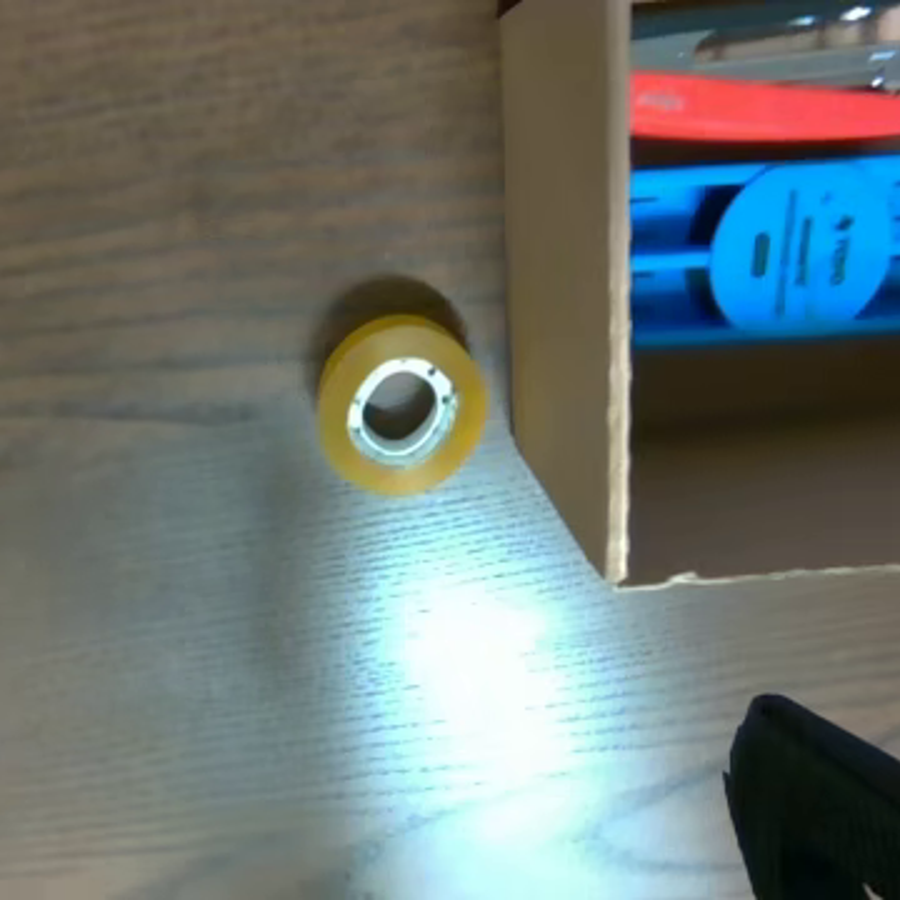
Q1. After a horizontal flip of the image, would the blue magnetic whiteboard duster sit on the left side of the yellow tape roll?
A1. Yes

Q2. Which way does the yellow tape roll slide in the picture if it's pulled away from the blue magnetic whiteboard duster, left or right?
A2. Left

